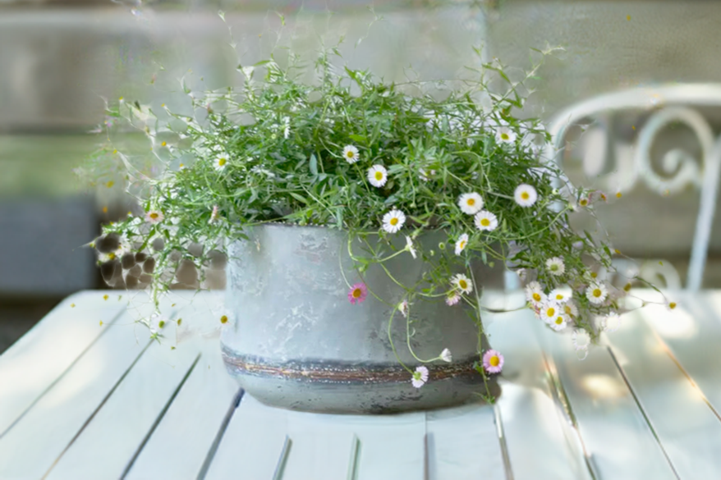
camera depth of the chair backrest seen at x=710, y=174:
192.3 centimetres.
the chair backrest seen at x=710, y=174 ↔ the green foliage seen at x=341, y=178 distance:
96.7 centimetres.
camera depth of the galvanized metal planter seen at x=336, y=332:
107.8 centimetres.
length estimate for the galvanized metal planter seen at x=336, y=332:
23.7 centimetres.
